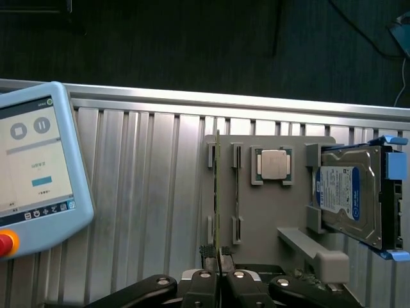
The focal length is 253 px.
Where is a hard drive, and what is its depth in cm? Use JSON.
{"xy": [349, 195], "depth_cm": 28.6}
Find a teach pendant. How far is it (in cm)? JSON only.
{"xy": [32, 167], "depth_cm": 35.4}
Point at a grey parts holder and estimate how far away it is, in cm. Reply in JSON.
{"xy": [269, 218], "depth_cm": 38.2}
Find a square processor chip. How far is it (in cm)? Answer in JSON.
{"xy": [275, 165], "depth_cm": 37.2}
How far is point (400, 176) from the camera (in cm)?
23.6
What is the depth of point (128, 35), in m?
1.227
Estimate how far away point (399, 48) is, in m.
1.284
